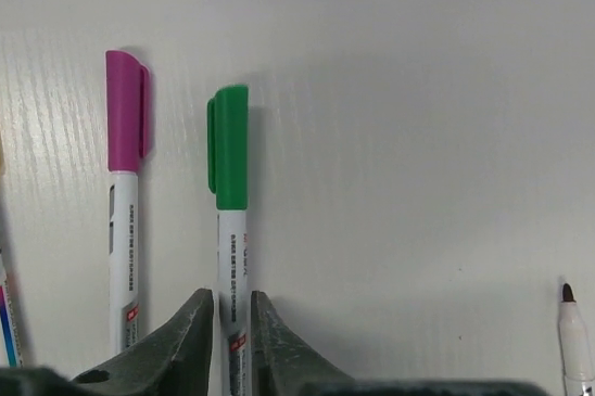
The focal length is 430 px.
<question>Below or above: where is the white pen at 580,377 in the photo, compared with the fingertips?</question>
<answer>Below.</answer>
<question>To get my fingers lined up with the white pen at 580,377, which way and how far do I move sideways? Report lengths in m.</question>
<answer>Right by 0.124m.</answer>
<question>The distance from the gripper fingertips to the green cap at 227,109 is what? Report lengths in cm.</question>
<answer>6.7cm.</answer>
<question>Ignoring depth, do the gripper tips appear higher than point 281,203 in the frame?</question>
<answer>No.</answer>
